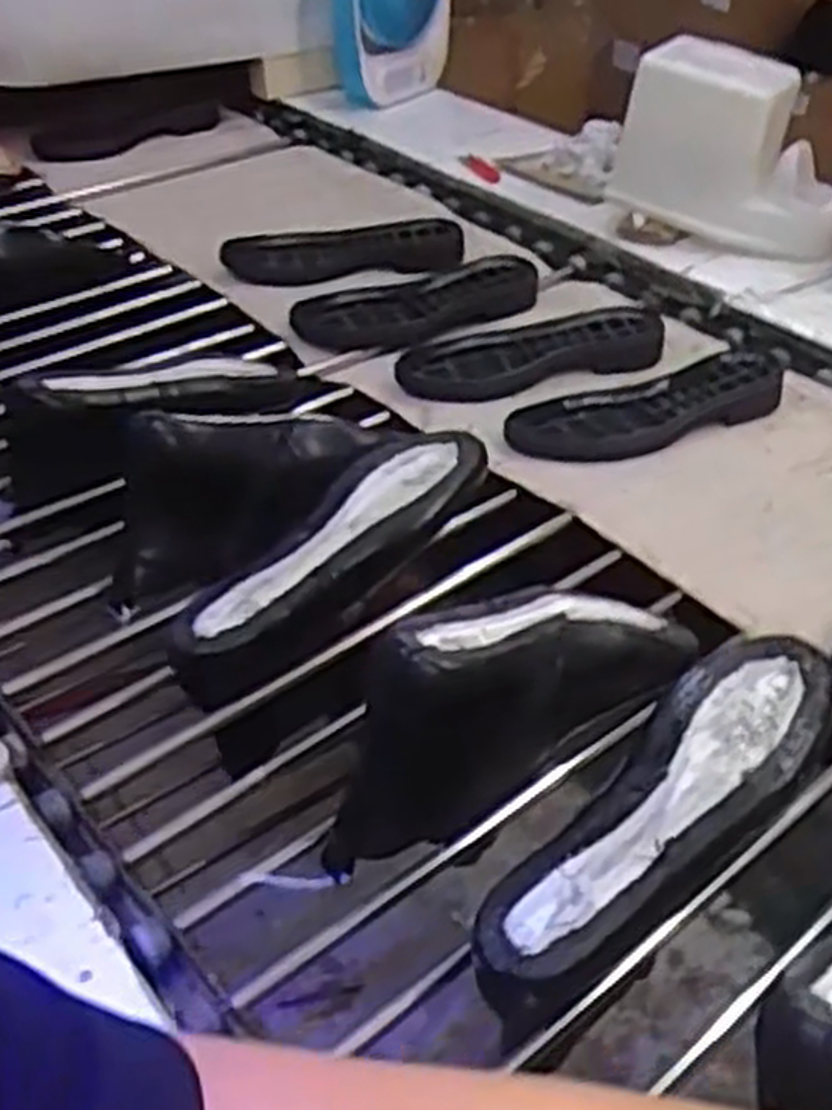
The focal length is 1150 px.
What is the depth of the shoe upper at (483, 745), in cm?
68.4
